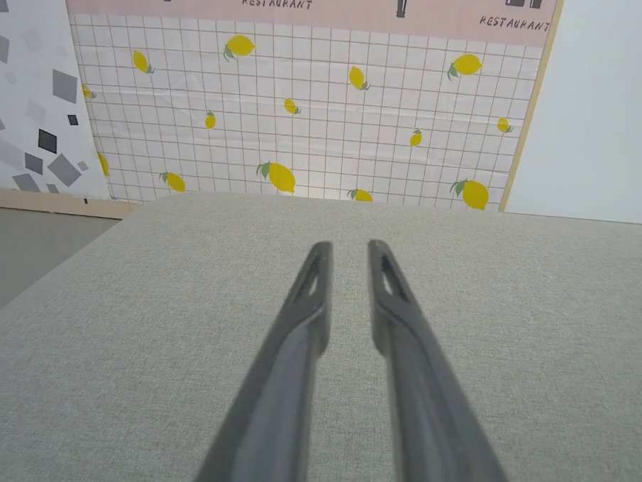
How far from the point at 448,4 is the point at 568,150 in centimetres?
61.6

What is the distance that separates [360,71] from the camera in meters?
0.884

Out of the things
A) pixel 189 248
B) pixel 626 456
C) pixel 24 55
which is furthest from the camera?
pixel 24 55

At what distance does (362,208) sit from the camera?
0.506m

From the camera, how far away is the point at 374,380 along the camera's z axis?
0.255 meters

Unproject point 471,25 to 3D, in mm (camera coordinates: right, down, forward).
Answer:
(370, -533, 803)

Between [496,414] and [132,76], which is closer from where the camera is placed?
[496,414]

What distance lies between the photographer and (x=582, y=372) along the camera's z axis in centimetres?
25.5

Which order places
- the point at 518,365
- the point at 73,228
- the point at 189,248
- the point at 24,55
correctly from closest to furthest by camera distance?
the point at 518,365 → the point at 189,248 → the point at 24,55 → the point at 73,228

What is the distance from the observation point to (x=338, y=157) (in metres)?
1.007

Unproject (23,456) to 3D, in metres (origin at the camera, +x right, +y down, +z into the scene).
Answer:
(-0.183, 0.133, 0.216)

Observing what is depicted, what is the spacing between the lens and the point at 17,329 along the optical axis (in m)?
0.308

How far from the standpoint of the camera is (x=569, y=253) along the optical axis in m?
0.398

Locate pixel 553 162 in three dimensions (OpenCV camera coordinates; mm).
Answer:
(758, -257, 1066)

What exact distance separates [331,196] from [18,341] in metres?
0.832

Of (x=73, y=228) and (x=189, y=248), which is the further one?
(x=73, y=228)

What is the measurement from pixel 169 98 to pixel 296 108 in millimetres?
361

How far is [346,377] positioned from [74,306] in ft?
0.854

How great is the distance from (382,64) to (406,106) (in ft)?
0.420

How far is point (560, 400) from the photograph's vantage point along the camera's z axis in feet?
0.778

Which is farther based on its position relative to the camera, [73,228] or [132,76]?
[73,228]

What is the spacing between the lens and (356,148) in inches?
38.88

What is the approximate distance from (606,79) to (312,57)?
0.863 meters
